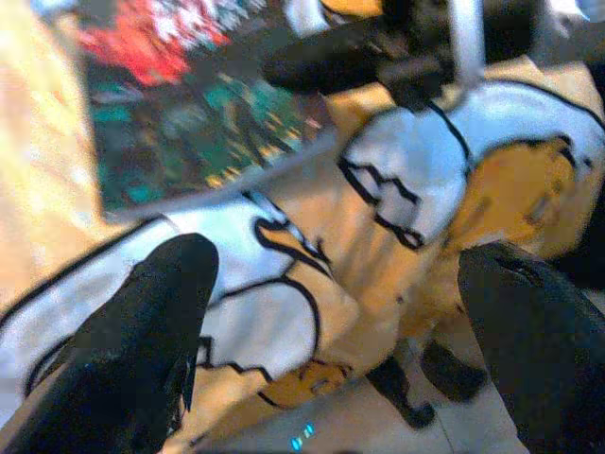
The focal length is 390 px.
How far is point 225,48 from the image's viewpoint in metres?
0.255

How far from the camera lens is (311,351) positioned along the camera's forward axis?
30.2 cm

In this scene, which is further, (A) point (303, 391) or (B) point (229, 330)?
(A) point (303, 391)

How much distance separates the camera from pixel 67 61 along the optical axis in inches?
9.81

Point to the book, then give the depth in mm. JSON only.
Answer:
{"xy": [189, 133], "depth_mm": 235}

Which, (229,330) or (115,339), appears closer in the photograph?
(115,339)

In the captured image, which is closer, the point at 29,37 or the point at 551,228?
the point at 29,37

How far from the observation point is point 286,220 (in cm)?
25.5

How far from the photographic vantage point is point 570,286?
0.075 meters

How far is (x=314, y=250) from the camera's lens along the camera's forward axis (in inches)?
10.59

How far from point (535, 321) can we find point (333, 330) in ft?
0.765

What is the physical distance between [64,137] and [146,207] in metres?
0.065

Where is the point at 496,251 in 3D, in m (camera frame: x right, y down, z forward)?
(0.045, 0.005, 0.091)

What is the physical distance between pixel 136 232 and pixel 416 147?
0.641 feet

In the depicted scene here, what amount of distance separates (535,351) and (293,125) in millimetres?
179

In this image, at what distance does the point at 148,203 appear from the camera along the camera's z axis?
220mm

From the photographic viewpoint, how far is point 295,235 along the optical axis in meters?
0.257

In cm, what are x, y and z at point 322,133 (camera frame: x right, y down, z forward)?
(0.9, -5.4, 21.7)
